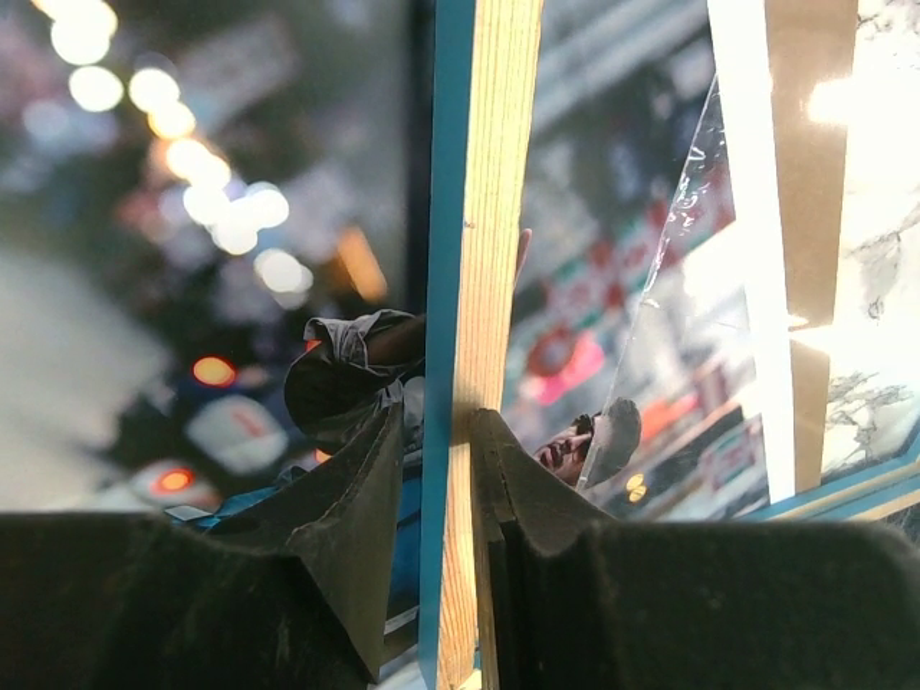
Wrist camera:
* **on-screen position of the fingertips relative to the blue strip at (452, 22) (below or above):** below
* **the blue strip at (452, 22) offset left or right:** 0.004 metres right
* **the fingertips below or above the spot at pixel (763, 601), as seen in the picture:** above
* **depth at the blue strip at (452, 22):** 0.120 metres
